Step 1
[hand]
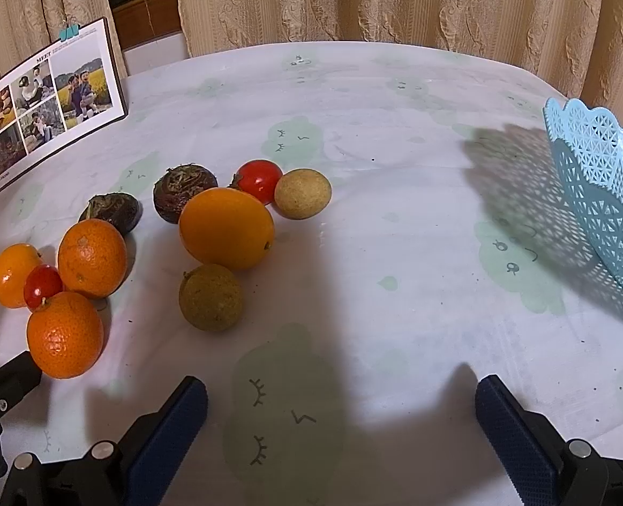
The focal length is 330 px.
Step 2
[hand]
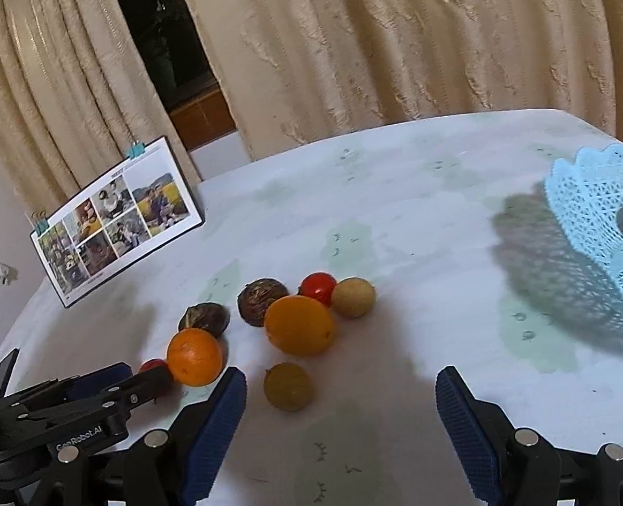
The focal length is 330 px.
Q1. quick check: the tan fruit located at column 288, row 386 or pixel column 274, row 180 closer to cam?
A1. The tan fruit located at column 288, row 386 is closer.

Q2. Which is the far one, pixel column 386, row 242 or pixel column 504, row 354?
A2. The more distant is pixel column 386, row 242.

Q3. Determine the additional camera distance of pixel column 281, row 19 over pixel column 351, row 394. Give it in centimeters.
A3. Something like 35.7 cm.

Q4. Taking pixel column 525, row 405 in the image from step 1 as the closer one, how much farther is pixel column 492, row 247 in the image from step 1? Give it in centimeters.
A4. 5.3 cm.

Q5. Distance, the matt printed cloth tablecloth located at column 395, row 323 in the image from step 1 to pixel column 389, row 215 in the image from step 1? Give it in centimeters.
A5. Approximately 6.3 cm.

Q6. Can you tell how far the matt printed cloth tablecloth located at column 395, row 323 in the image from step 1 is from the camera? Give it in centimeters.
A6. Approximately 12.2 cm.

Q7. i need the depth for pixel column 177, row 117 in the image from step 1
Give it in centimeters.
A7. Estimated at 28.6 cm.

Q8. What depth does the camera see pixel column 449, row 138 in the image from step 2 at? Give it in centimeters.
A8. Pixel column 449, row 138 in the image from step 2 sits about 39.3 cm away.

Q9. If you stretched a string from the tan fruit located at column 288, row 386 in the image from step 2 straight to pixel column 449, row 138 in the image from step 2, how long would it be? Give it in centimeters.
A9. The distance is about 37.6 cm.

